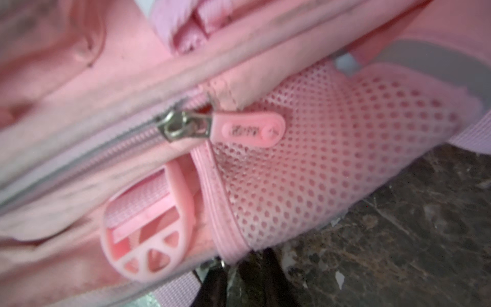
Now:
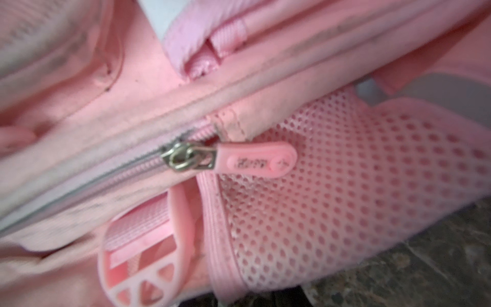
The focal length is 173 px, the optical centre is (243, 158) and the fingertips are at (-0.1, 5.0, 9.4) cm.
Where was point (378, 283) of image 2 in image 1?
[350, 242]
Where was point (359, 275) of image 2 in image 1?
[333, 237]
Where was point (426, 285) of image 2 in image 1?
[391, 241]
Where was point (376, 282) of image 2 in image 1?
[348, 242]
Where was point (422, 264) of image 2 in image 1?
[387, 223]
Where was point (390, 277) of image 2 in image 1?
[360, 236]
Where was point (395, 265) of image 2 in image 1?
[365, 226]
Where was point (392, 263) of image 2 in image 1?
[362, 224]
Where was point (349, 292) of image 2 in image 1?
[325, 252]
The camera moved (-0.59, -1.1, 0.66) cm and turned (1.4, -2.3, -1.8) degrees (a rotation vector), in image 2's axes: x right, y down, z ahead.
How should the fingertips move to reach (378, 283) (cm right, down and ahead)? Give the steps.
In image 1: (350, 242)
Lens distortion: small
With the camera's turn undone = (350, 242) rotated by (-1.4, 2.3, 1.8) degrees = (358, 253)
Shift in y = 253 − 283 = -30 px
Pixels from centre = 253 − 158 = 95 px
Depth = (focal length × move down − pixels from centre × move ahead) ÷ shift = (173 × (-1.1) − 95 × 0.66) ÷ (-30) = (-190.3 − 62.7) ÷ (-30) = -253 ÷ (-30) = 8.4 cm
Right of the camera ≈ 6.6 cm
Down from the camera ≈ 5.7 cm
Offset = (right, down, depth) − fingertips = (6.6, 5.7, 8.4) − (-0.1, 5.0, 9.4) = (6.7, 0.7, -1.0) cm
If I closed now, would that point be between the fingertips? no
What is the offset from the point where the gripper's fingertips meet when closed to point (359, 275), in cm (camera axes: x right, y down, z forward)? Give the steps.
In image 1: (333, 237)
Lens distortion: small
With the camera's turn undone = (333, 237) rotated by (-1.4, 2.3, 1.8) degrees = (340, 247)
Shift in y = 247 − 275 = -28 px
Pixels from centre = 247 − 158 = 89 px
Depth = (focal length × move down − pixels from centre × move ahead) ÷ shift = (173 × (-1.1) − 89 × 0.66) ÷ (-28) = (-190.3 − 58.74) ÷ (-28) = -249.04 ÷ (-28) = 8.9 cm
Right of the camera ≈ 6.0 cm
Down from the camera ≈ 5.6 cm
Offset = (right, down, depth) − fingertips = (6.0, 5.6, 8.9) − (-0.1, 5.0, 9.4) = (6.1, 0.6, -0.5) cm
If I closed now, would that point be between the fingertips? no
